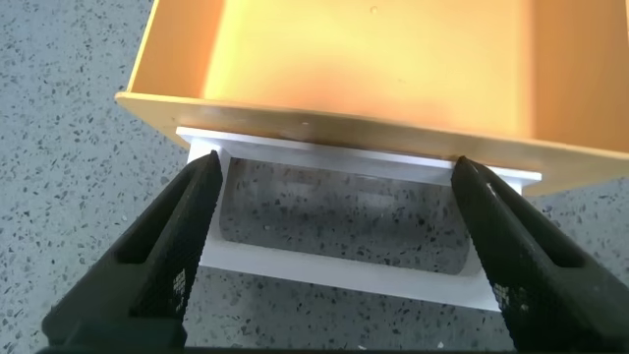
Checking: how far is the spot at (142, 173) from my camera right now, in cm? About 17.8 cm.
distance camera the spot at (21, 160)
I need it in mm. About 182 mm from the camera.
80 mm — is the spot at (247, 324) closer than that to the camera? nope
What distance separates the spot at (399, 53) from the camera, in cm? Estimated at 18.6 cm.
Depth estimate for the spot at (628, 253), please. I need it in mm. I'd say 161 mm.
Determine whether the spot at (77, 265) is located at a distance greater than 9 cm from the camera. yep
